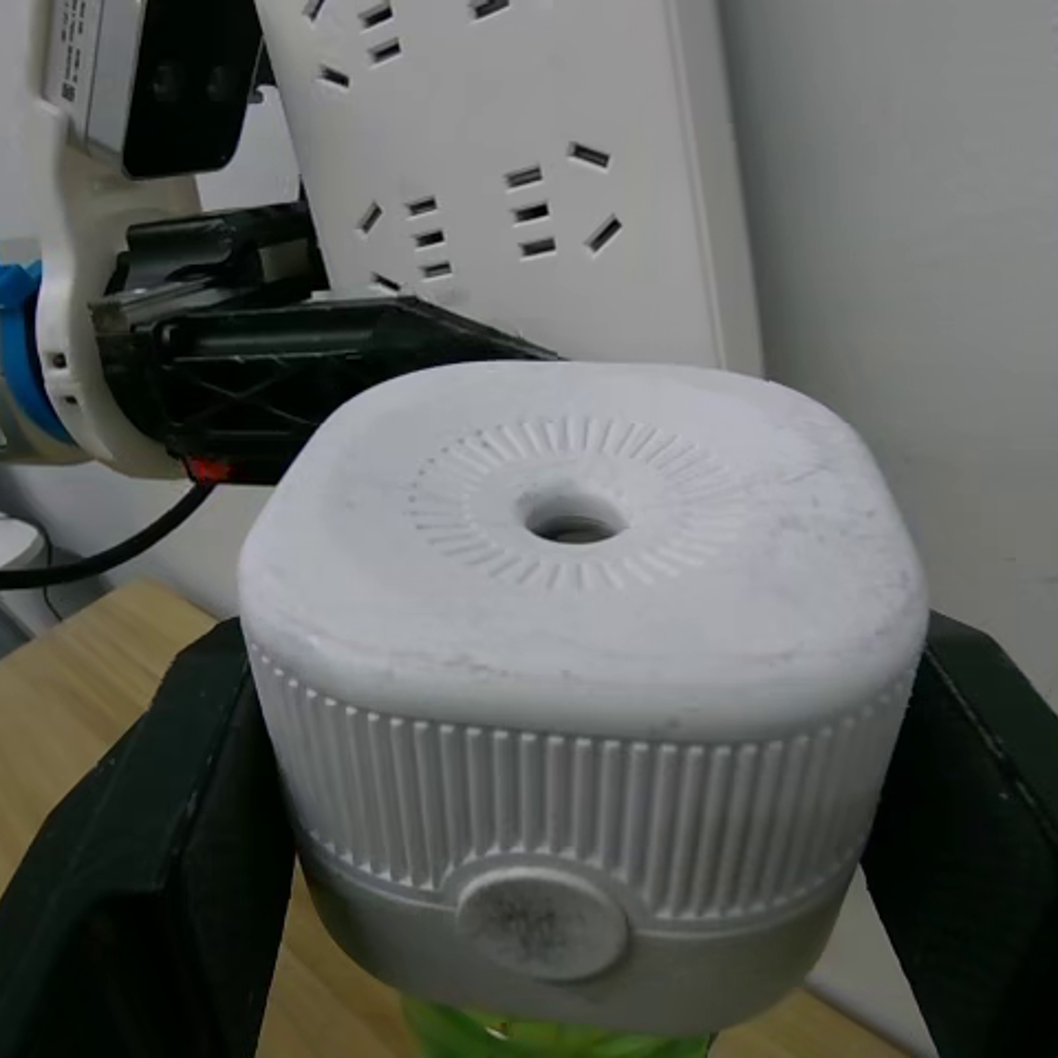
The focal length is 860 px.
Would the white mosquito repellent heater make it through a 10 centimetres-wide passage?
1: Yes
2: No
1
